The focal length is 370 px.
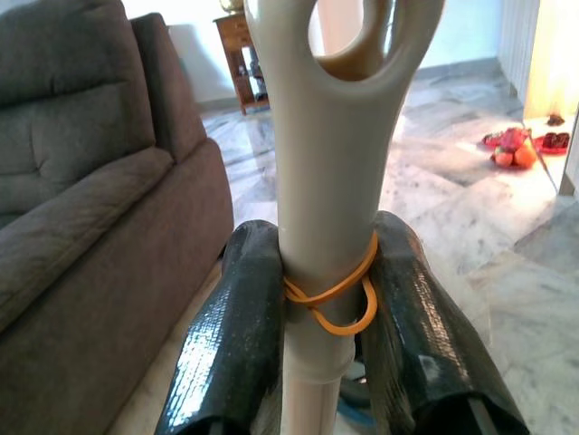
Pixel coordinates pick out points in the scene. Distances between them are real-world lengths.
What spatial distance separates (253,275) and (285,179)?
0.02 meters

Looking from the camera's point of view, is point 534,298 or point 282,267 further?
point 534,298

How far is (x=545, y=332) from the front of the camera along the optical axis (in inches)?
35.61

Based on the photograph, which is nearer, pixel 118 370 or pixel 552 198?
pixel 118 370

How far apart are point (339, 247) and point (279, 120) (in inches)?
1.05

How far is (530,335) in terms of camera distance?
904 mm

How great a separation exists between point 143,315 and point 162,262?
0.14 meters

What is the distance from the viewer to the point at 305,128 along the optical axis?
2.39 inches

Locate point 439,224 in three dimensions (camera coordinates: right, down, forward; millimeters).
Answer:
(534, 32, 1320)

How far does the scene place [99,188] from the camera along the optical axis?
0.85 m

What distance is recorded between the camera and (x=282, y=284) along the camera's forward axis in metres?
0.07

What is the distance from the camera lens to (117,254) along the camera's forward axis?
0.85 metres

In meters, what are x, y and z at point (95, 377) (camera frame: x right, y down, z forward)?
(-0.438, 0.363, 0.826)

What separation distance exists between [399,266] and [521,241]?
1.32 meters

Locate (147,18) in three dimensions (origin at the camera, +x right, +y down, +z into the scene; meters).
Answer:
(-0.379, -0.524, 0.981)

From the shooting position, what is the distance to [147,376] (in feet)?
3.46

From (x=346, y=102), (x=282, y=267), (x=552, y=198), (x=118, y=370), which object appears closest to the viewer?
(x=346, y=102)

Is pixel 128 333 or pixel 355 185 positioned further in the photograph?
pixel 128 333

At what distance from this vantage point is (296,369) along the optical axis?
103 mm

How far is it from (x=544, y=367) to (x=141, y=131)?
113.0cm

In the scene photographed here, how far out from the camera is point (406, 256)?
0.07 m

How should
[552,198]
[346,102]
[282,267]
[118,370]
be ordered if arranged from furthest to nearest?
[552,198] → [118,370] → [282,267] → [346,102]

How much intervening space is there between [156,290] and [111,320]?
125 mm
